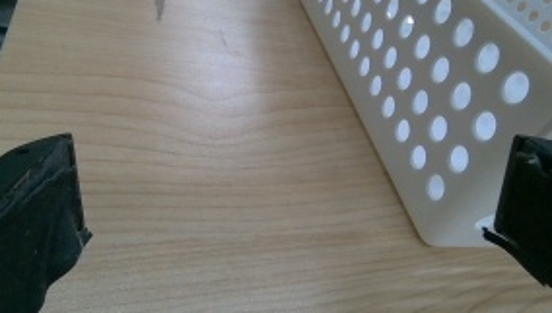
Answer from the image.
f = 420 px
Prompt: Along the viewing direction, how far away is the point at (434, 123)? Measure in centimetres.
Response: 16.1 centimetres

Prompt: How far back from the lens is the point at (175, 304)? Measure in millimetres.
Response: 122 millimetres

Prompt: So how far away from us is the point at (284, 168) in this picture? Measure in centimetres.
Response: 17.4 centimetres

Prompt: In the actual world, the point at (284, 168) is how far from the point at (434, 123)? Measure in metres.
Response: 0.059 metres

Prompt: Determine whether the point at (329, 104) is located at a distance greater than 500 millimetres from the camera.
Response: No

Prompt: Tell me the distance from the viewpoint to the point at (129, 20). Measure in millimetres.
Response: 215 millimetres

